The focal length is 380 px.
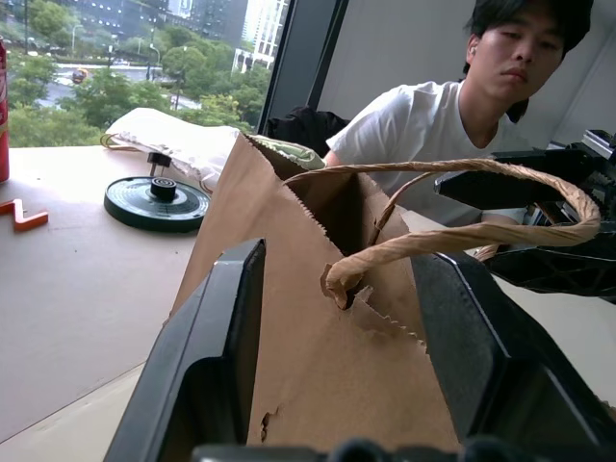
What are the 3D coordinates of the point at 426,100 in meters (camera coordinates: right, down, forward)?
(0.261, -0.294, 0.843)

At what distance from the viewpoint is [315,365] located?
0.378 ft

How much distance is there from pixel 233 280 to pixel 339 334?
4.7 centimetres

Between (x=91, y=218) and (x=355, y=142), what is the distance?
1.918ft

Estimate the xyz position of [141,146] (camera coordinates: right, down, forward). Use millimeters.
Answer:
(-237, -121, 533)

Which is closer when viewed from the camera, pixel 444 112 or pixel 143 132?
pixel 143 132

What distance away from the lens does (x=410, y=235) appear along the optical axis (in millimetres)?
81

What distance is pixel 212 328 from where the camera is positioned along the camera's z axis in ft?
0.213

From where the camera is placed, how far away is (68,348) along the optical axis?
0.798 ft

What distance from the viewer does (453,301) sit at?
0.076 meters

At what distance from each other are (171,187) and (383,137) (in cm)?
56.1

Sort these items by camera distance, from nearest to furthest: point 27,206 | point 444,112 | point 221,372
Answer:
point 221,372 < point 27,206 < point 444,112

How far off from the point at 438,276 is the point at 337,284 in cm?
2.5

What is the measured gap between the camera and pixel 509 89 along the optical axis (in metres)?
0.732

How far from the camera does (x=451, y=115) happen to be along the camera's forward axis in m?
0.841

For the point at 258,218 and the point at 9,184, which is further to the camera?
the point at 9,184

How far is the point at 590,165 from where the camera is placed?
0.637 feet
